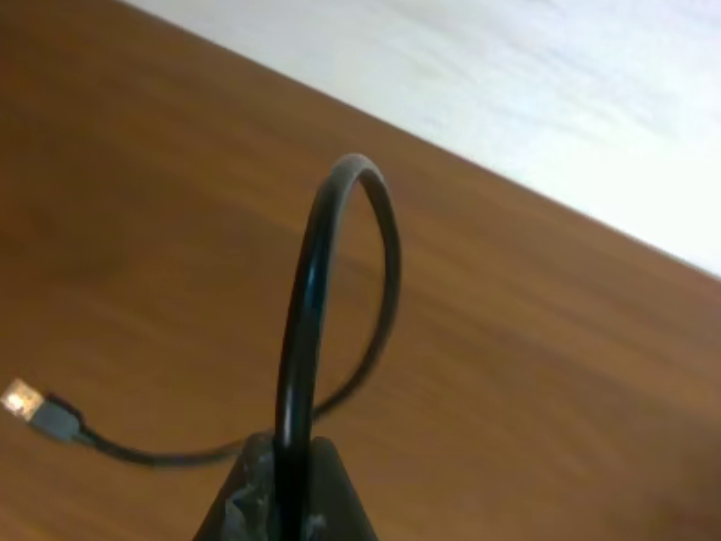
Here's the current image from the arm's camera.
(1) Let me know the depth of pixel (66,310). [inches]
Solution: 16.0 in
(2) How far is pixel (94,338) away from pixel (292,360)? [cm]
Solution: 35.9 cm
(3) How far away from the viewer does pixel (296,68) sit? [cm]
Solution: 54.6 cm
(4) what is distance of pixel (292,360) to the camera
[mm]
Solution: 94 mm
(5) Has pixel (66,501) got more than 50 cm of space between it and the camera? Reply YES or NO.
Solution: NO
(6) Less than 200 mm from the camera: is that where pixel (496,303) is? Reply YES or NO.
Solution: NO
